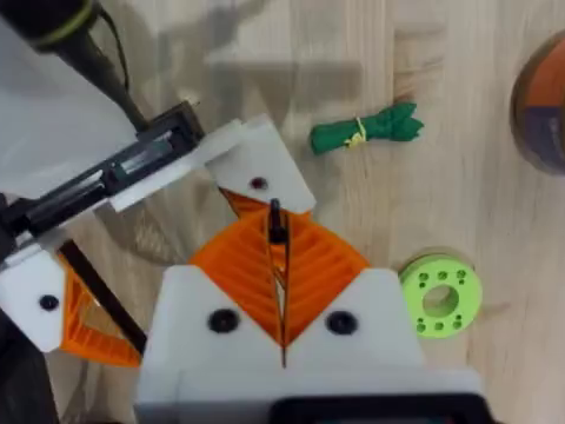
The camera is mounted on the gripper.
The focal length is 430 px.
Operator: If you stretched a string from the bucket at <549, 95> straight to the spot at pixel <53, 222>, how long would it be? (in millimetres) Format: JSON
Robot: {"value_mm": 366}
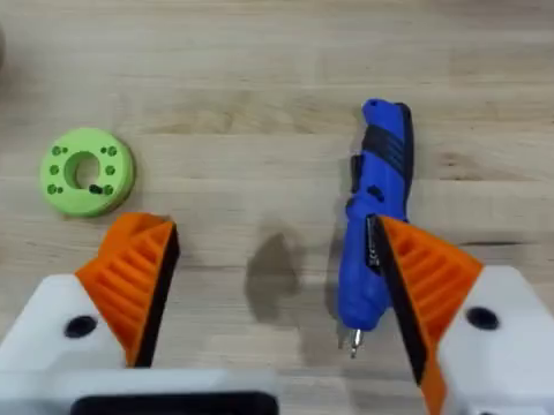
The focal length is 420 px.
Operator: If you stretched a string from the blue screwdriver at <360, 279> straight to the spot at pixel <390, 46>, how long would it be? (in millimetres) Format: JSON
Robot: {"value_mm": 236}
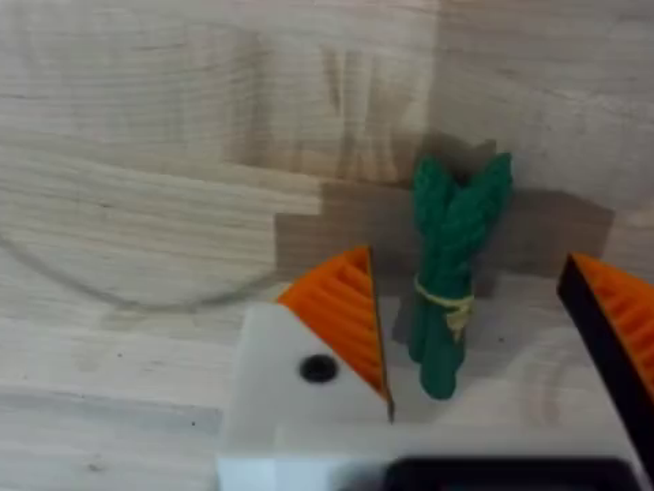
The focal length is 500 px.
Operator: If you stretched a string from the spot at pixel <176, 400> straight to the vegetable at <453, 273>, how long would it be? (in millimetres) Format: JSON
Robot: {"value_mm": 158}
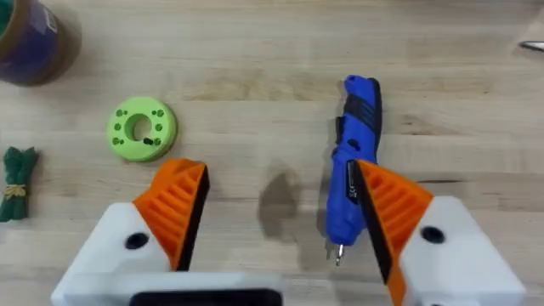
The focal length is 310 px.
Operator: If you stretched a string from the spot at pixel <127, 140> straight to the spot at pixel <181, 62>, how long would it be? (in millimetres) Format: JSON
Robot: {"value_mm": 132}
